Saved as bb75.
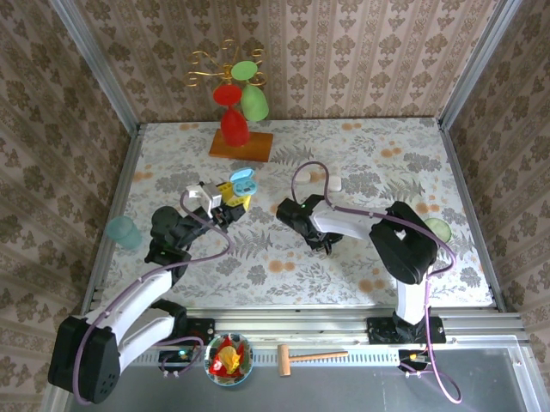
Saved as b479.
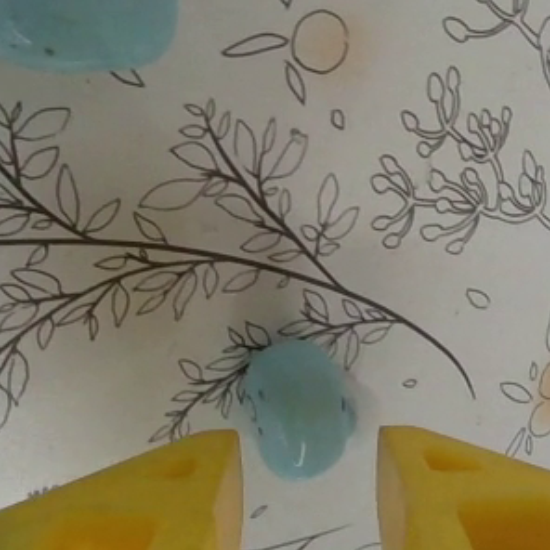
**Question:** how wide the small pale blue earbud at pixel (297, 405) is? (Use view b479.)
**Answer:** 1.6 centimeters

